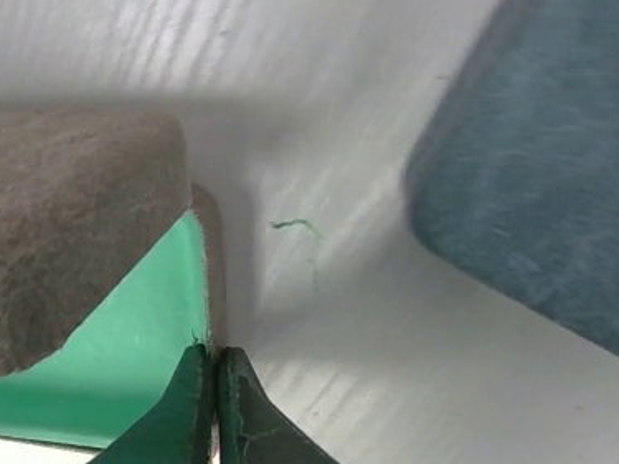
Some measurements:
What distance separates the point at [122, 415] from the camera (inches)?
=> 6.2in
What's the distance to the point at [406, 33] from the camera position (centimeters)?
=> 12.6cm
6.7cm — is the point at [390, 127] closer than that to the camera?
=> No
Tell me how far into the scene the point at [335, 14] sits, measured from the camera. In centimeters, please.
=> 12.7cm
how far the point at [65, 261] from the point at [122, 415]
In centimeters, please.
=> 9.8cm
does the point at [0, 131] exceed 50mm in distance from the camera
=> Yes
